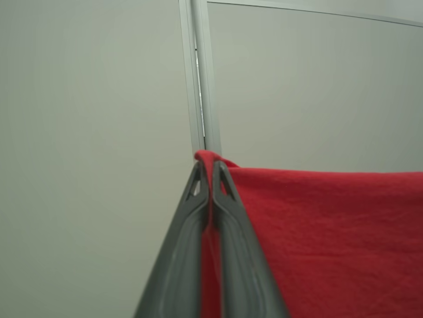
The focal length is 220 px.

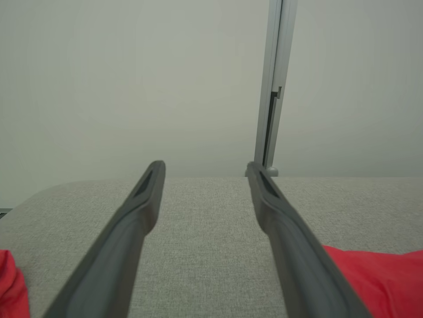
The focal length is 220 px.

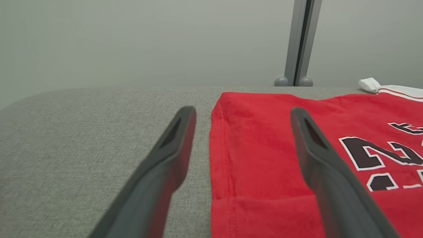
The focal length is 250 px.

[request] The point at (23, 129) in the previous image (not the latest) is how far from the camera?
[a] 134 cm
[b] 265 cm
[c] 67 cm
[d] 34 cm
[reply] c
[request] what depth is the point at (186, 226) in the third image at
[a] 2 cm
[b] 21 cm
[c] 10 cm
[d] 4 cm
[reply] b
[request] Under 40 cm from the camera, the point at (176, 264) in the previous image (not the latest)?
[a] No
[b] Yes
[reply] b
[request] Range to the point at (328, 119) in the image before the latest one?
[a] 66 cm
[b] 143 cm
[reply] a
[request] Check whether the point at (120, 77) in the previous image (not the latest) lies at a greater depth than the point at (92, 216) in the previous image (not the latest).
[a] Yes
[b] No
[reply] a
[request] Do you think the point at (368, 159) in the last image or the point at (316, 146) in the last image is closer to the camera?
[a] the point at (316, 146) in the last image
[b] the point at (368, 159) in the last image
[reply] a
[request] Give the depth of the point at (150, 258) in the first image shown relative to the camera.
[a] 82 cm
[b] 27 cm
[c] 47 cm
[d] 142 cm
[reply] c
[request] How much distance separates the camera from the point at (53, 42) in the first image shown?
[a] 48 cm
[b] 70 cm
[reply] a
